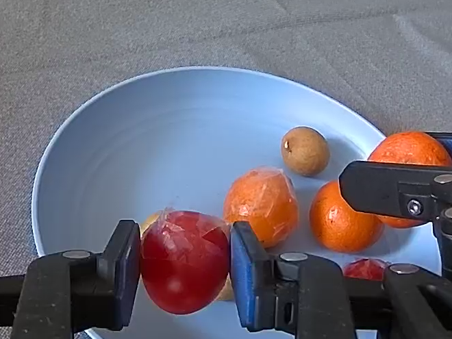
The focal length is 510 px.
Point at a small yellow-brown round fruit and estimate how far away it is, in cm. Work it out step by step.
Pixel: (305, 152)
Opposite edges: (281, 151), (329, 151)
Size in pixels = 329 - 281 = 48 px
Physical size ≈ 2.6 cm
Depth = focal length × physical size / size in pixels = 510 × 2.6 / 48 = 27.6 cm
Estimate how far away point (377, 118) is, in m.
0.336
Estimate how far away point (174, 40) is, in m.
0.370
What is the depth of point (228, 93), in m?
0.304
